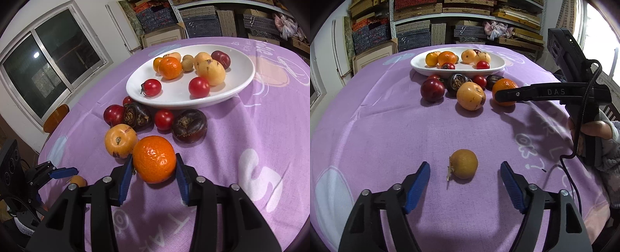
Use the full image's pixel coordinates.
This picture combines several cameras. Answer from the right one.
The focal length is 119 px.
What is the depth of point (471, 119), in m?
0.170
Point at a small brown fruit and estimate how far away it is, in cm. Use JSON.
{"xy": [463, 164], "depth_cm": 10.2}
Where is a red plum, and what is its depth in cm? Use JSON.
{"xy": [432, 90], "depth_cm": 16.9}
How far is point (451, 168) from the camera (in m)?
0.106
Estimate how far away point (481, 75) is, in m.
0.213
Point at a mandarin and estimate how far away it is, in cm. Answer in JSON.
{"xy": [504, 87], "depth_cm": 17.1}
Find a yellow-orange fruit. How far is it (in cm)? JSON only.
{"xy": [471, 96], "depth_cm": 15.6}
